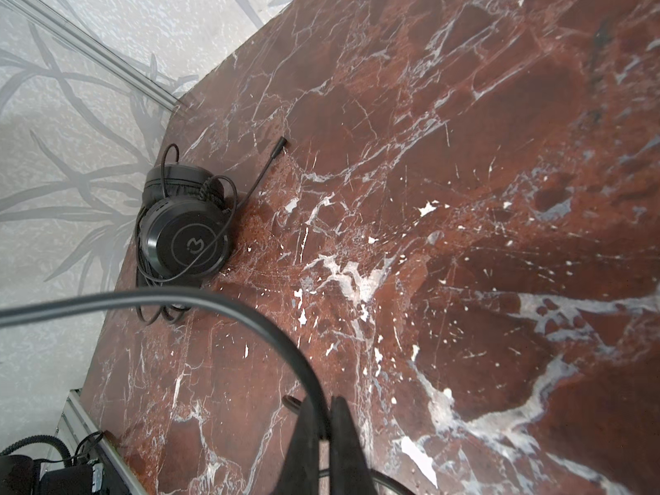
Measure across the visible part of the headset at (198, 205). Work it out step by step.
Real size ≈ 12.4 cm
Opposite edges: (146, 179), (231, 222)
Size in the image = sqrt((231 - 146)^2 + (222 - 179)^2) = 95 px
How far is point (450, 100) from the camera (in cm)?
23.0
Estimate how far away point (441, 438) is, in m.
0.169
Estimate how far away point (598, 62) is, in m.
0.173
